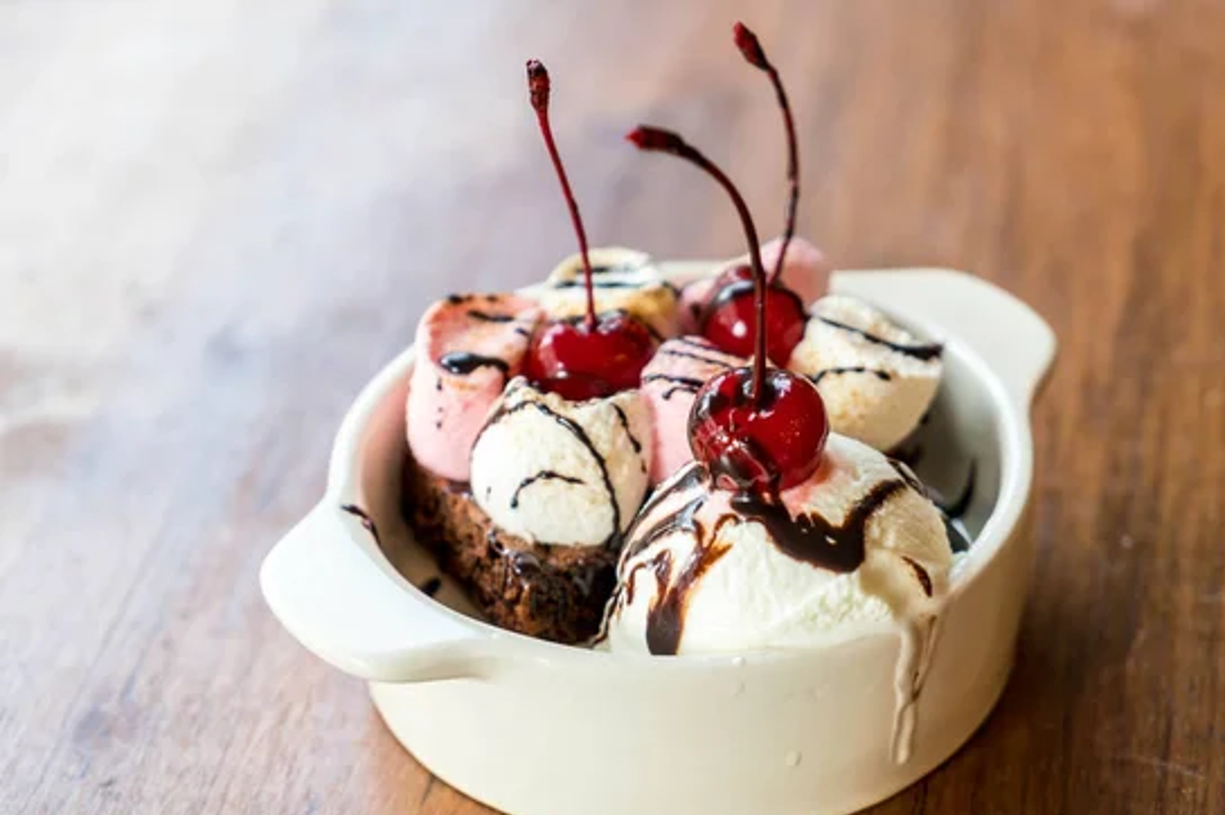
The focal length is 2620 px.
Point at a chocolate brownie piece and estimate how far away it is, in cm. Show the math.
Position in the image: (507, 563)
Endpoints: (404, 496), (600, 624)
Apparent size = √((600 − 404)² + (624 − 496)²) = 234 px
True size ≈ 3.7 cm
Distance from the camera = focal length × true size ÷ apparent size = 2620 × 3.7 ÷ 234 = 41.4 cm
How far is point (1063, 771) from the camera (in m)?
0.40
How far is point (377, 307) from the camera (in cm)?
52.4
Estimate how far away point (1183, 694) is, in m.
0.42
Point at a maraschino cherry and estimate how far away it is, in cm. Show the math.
Position in the image: (750, 401)
Endpoints: (678, 136), (778, 491)
Apparent size = √((778 − 678)² + (491 − 136)²) = 369 px
True size ≈ 5.3 cm
Distance from the camera = focal length × true size ÷ apparent size = 2620 × 5.3 ÷ 369 = 37.6 cm
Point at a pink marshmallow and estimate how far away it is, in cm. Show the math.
Position in the image: (462, 374)
Endpoints: (426, 467), (496, 296)
Apparent size = √((496 − 426)² + (467 − 296)²) = 185 px
True size ≈ 2.9 cm
Distance from the camera = focal length × true size ÷ apparent size = 2620 × 2.9 ÷ 185 = 41.1 cm
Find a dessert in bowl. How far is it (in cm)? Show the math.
Position in the image: (737, 656)
Endpoints: (332, 663), (1021, 514)
Apparent size = √((1021 − 332)² + (663 − 514)²) = 705 px
True size ≈ 10.3 cm
Distance from the camera = focal length × true size ÷ apparent size = 2620 × 10.3 ÷ 705 = 38.3 cm
